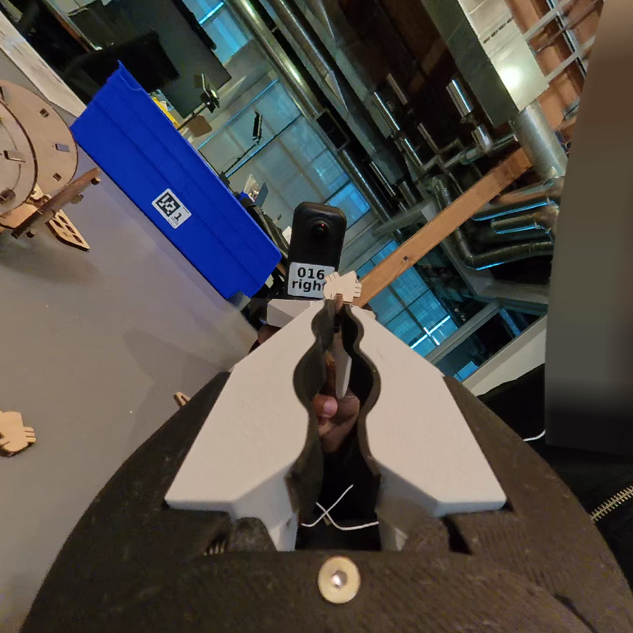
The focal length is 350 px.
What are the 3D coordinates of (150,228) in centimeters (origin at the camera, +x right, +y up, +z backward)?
(-20.1, 10.4, -45.9)

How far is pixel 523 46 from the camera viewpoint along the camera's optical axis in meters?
2.300

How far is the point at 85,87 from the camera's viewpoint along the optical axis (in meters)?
1.968

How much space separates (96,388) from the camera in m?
0.174

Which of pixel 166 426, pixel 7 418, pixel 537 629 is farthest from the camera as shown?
pixel 7 418

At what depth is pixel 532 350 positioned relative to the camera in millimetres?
2883

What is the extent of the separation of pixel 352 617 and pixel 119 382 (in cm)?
18.1

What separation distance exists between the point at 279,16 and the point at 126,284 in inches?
240.78

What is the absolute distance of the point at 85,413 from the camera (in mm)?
156

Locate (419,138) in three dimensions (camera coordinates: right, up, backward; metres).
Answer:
(1.329, 2.217, -4.531)

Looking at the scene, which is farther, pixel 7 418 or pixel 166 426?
pixel 7 418

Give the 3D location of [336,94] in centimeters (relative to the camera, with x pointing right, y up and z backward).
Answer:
(32.0, 304.6, -511.8)

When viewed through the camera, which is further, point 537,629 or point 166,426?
point 166,426

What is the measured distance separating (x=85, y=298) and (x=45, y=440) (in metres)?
0.114

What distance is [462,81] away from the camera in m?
2.748

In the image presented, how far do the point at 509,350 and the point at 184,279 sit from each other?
319.2cm

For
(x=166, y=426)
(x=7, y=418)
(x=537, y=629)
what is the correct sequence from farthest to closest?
1. (x=7, y=418)
2. (x=166, y=426)
3. (x=537, y=629)

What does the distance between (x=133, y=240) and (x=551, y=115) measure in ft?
11.904

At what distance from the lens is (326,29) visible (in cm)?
444.3

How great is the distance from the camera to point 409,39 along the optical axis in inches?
150.03

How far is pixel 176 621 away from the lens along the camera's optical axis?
45 millimetres

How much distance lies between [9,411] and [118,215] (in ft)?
1.042
